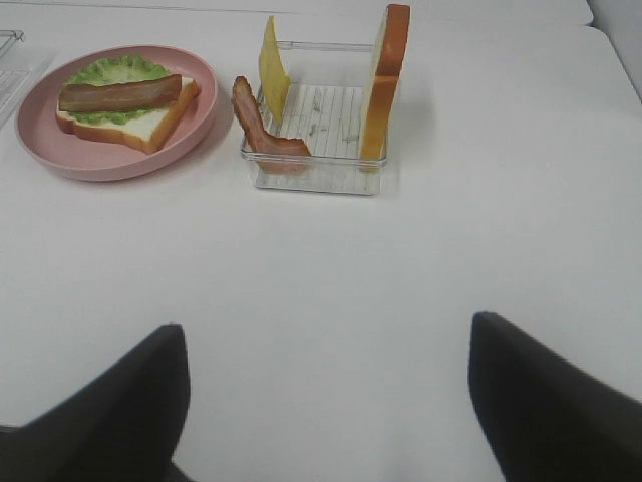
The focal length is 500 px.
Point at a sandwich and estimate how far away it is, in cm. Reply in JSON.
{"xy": [125, 99], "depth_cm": 52.4}
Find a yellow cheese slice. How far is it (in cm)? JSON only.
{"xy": [275, 80], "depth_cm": 53.6}
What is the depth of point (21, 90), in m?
0.59
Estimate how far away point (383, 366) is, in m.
0.37
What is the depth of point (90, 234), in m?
0.45
